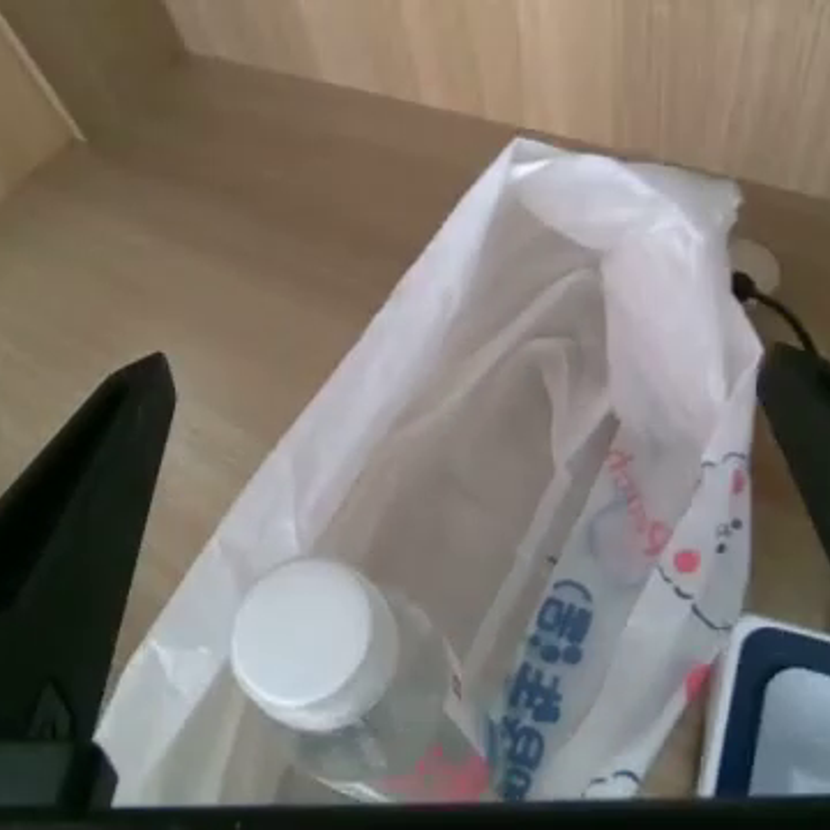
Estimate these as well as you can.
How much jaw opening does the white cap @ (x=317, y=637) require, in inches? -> Somewhere near 1.5in.
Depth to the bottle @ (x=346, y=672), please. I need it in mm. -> 165mm or so.
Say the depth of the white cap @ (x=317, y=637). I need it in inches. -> About 6.7in.
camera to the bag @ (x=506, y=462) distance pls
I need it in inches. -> About 15.5in.
